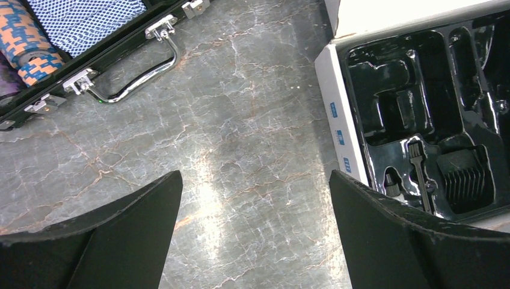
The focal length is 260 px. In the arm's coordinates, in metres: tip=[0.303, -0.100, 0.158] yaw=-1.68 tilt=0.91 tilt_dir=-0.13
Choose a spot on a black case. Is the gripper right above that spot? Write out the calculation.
Black case: at (39, 99)
Where the gripper would land: (253, 165)
Error right in the image ≈ -0.204 m
Error up in the image ≈ 0.065 m
Image right, in the arm's axes = (cos(yaw), sin(yaw)) = (cos(-1.68), sin(-1.68)) = (-0.109, -0.994)
Image up, in the arm's axes = (-sin(yaw), cos(yaw)) = (0.994, -0.109)
Move = error right * image right + error up * image up = -0.204 * (-0.109, -0.994) + 0.065 * (0.994, -0.109) = (0.087, 0.196) m
New position = tip + move = (0.303, -0.100) + (0.087, 0.196) = (0.390, 0.096) m
Distance to move = sqrt(0.087^2 + 0.196^2) = 0.214 m
Lined up (within 0.02 m)? 0.214 >= 0.02, so no
